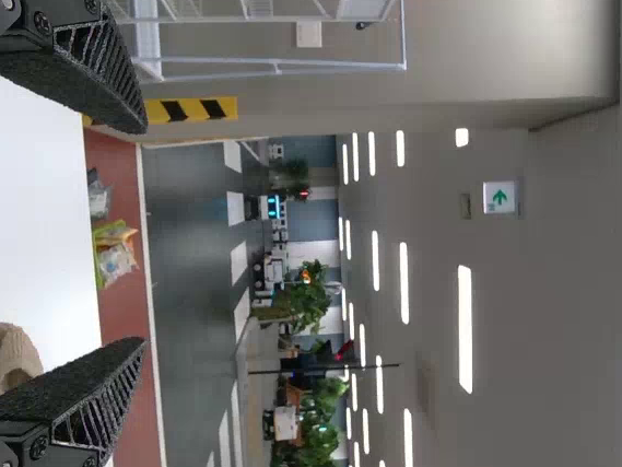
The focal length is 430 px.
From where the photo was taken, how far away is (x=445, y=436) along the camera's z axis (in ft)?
16.600

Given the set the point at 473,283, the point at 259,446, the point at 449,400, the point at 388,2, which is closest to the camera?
the point at 388,2

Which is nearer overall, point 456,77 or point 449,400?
point 456,77

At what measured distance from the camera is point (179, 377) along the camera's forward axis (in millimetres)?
3659

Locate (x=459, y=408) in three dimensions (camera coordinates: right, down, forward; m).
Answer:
(1.592, 1.876, 4.560)

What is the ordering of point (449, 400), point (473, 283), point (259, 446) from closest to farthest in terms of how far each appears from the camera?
point (473, 283) < point (449, 400) < point (259, 446)

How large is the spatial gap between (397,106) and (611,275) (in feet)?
4.717

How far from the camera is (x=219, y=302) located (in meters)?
5.518

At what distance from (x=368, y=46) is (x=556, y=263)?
180.1 centimetres

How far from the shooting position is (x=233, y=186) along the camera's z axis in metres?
7.283

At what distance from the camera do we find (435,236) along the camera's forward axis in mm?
5059

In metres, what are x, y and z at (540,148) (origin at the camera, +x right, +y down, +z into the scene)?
(1.515, -0.564, 2.806)

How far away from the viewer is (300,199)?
1160.1cm

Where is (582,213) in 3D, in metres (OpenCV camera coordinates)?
(1.558, -0.113, 2.436)

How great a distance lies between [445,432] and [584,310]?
3231 mm

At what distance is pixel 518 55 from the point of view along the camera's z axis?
2061 mm

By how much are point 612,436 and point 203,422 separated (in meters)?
3.555

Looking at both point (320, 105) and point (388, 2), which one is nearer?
point (388, 2)

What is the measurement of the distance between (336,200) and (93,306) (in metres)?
11.234

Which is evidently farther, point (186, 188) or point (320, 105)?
point (186, 188)

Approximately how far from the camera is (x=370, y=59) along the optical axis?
2056mm

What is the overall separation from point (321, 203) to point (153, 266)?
870.8 cm

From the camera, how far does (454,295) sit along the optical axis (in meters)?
4.543
